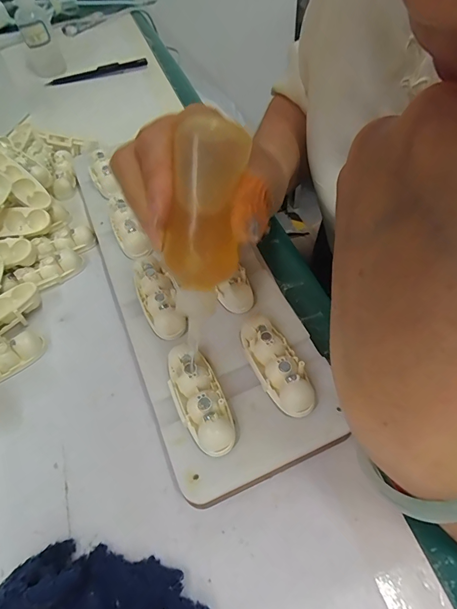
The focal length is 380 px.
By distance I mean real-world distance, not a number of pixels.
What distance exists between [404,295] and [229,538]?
157 mm

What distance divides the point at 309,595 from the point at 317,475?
0.051 m

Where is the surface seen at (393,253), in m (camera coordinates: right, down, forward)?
(0.038, -0.012, 0.088)

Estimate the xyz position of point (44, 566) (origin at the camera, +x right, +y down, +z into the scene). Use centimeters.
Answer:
(-8.2, 11.8, 17.1)

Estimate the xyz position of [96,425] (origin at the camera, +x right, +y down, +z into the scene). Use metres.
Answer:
(-0.077, 0.071, 0.223)

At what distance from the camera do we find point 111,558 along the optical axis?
0.180m

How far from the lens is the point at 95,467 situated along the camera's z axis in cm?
20.9

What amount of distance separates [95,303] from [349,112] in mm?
228

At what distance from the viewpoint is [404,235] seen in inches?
3.38

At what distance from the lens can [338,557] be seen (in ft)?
0.585

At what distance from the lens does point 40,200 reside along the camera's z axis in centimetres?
30.7

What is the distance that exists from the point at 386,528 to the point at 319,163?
245 millimetres

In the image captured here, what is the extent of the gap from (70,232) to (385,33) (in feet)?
0.848

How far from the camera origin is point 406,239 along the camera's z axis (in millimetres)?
86

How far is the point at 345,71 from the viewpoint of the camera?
0.260m

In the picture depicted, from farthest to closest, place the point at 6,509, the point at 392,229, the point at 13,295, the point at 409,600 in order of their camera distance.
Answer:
1. the point at 13,295
2. the point at 6,509
3. the point at 409,600
4. the point at 392,229

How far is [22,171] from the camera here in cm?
31.5

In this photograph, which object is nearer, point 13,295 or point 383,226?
point 383,226

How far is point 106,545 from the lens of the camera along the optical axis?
0.185 m

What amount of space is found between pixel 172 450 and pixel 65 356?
0.353 ft

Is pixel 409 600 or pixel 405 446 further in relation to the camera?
pixel 409 600

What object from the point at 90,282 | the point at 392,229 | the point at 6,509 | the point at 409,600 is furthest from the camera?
the point at 90,282

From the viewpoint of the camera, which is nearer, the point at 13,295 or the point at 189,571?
the point at 189,571
